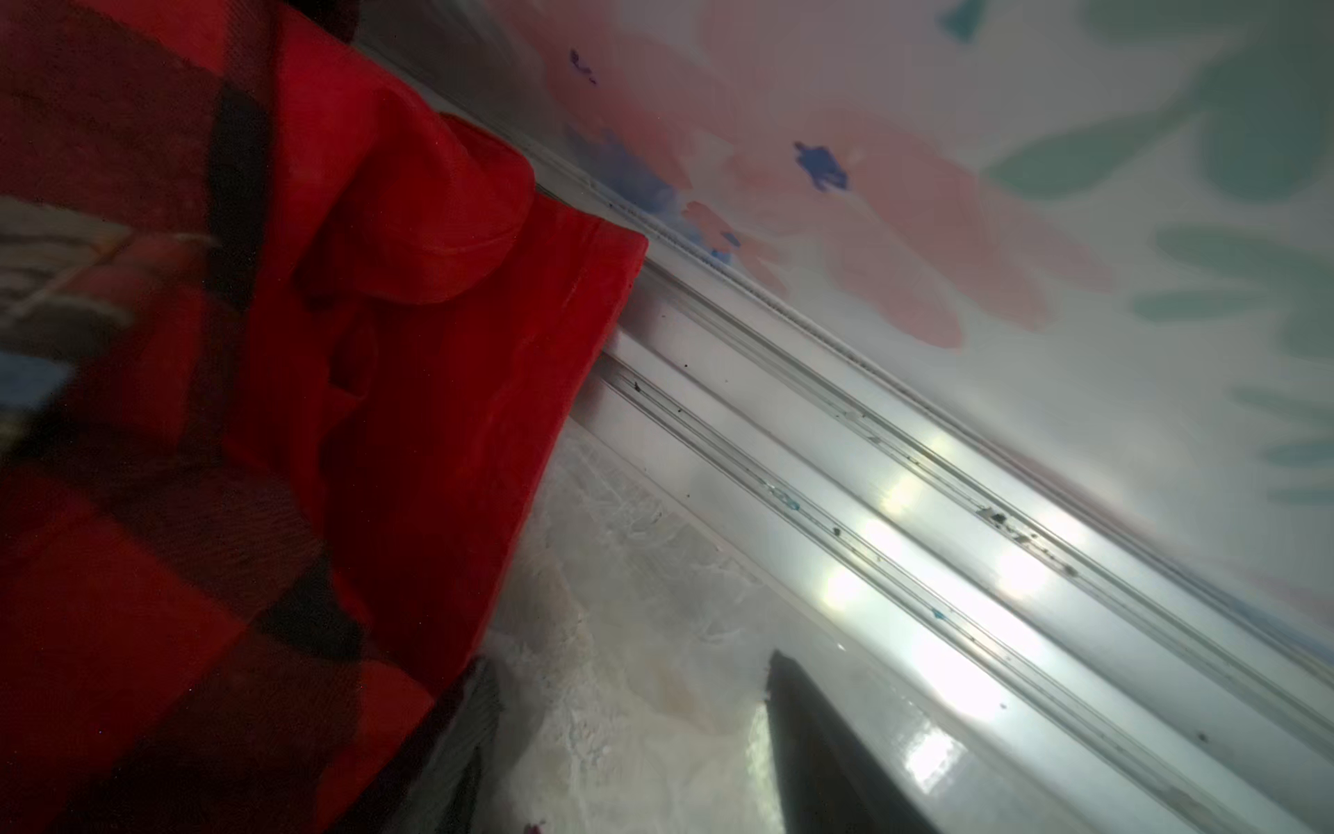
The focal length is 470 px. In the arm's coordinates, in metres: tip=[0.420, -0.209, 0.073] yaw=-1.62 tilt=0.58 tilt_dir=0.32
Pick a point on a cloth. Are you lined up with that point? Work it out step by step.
Cloth: at (266, 502)
Spot straight below the gripper: (673, 593)
Error right in the image ~ -0.060 m
Error up in the image ~ 0.035 m
Image right, in the arm's axes = (cos(yaw), sin(yaw)) = (cos(-1.62), sin(-1.62)) = (-0.049, -0.999)
Image up, in the arm's axes = (-sin(yaw), cos(yaw)) = (0.999, -0.049)
Move = error right * image right + error up * image up = -0.060 * (-0.049, -0.999) + 0.035 * (0.999, -0.049) = (0.038, 0.058) m
Goal = tip + move = (0.420, -0.209) + (0.038, 0.058) = (0.458, -0.151) m
Length of the move = sqrt(0.038**2 + 0.058**2) = 0.069 m
Lined up (within 0.02 m)? 0.069 >= 0.02, so no
